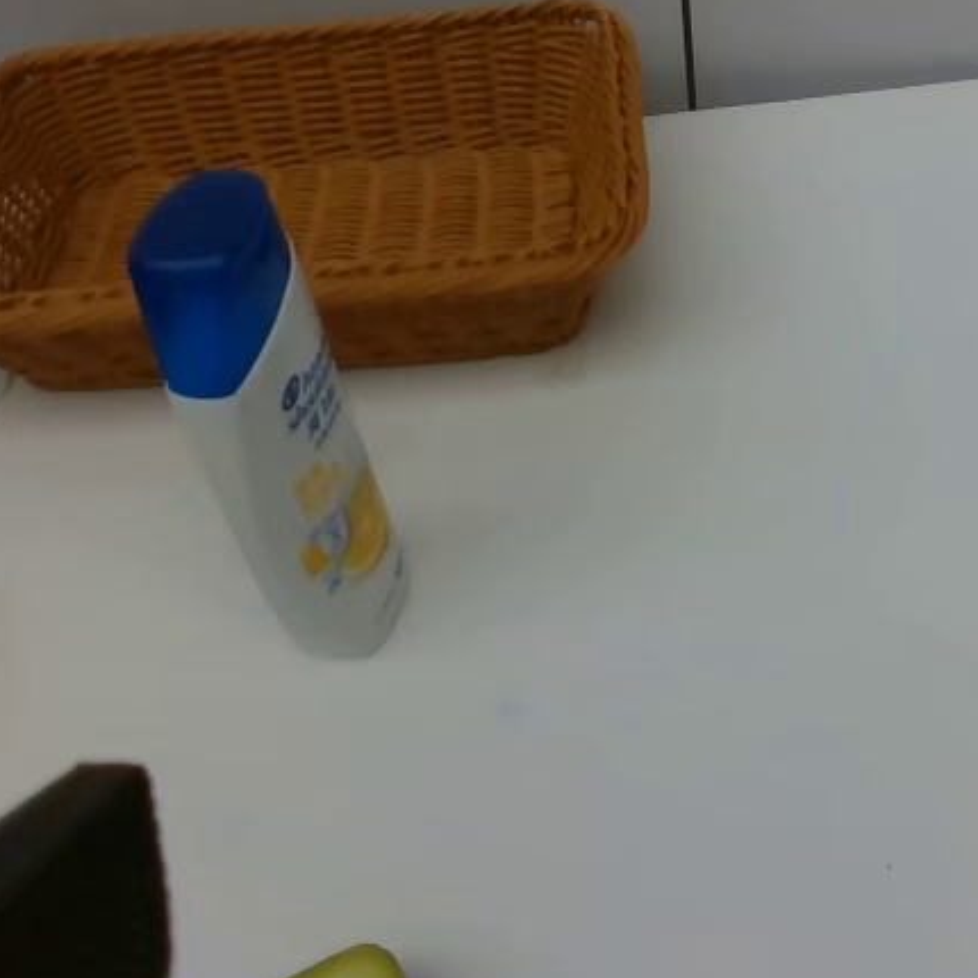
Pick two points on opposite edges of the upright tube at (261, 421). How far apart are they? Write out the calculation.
Physical size ≈ 4.8 cm
Edge pixels: (192, 447), (342, 393)
Size in pixels = √((342 − 192)² + (447 − 393)²) = 159 px
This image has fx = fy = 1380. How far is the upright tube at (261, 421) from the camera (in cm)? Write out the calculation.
Distance = focal length × physical size / size in pixels = 1380 × 4.8 / 159 = 41.7 cm
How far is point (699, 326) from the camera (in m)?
0.587
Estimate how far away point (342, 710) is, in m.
0.463
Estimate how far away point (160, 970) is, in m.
0.112
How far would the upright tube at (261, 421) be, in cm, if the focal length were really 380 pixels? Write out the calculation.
Distance = focal length × physical size / size in pixels = 380 × 4.8 / 159 = 11.5 cm
